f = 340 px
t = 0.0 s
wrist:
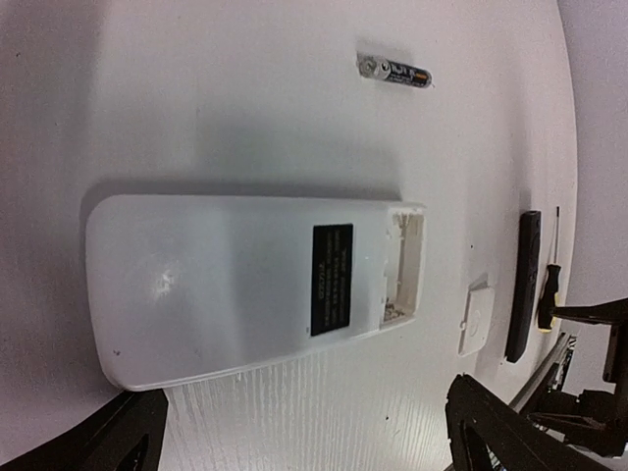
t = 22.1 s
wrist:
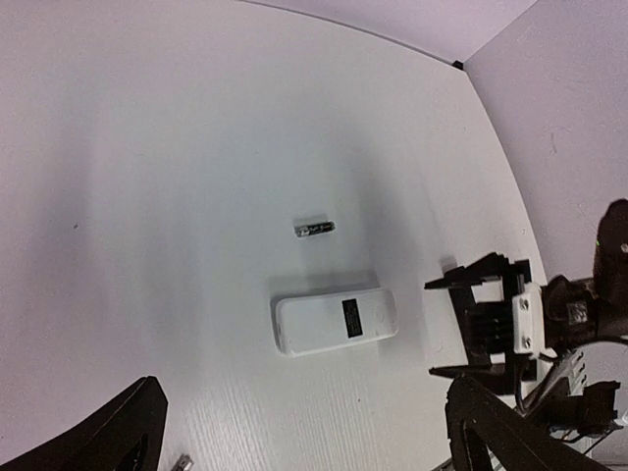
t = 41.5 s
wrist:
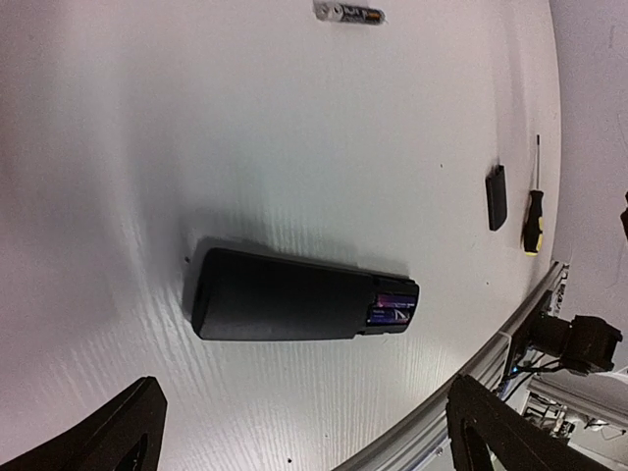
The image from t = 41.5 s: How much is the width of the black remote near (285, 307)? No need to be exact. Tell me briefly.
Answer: 4 cm wide.
